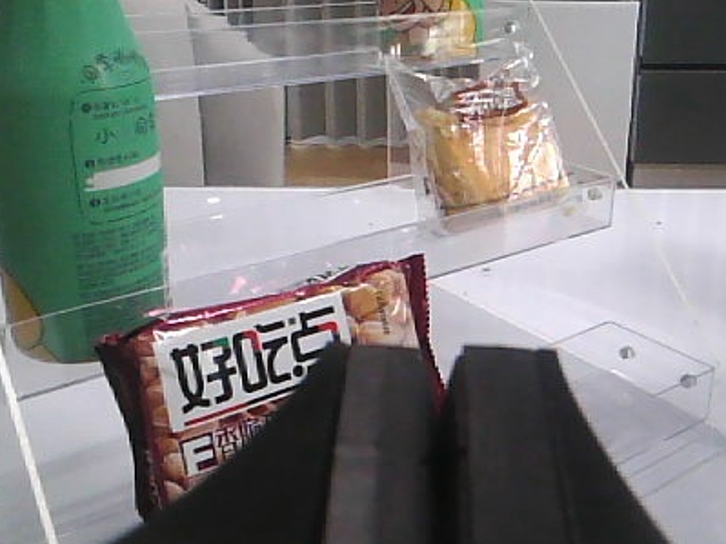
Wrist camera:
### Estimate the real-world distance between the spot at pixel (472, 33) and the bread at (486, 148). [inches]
~3.1 inches

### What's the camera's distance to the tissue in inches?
Tissue not found

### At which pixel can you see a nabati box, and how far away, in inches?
Not found

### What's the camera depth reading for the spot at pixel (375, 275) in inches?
~15.3 inches

